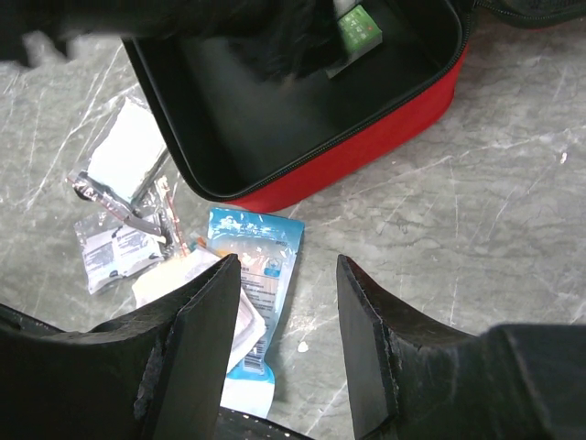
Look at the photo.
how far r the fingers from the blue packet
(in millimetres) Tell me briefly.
184 mm, roughly.
